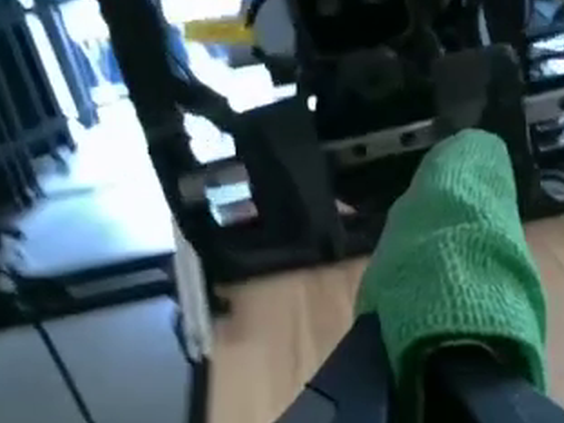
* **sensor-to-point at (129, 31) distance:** 47.9 centimetres
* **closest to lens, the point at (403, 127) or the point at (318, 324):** The point at (403, 127)
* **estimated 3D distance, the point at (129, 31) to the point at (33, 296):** 35.1 centimetres
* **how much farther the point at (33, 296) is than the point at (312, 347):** 13.0 centimetres
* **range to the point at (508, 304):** 8.7 centimetres
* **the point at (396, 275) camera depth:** 9.9 centimetres
